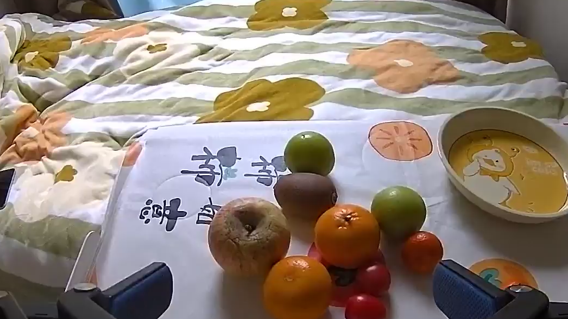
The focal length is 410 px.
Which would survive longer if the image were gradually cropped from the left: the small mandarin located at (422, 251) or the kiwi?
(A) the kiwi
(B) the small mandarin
B

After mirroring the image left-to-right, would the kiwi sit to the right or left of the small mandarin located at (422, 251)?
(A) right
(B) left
A

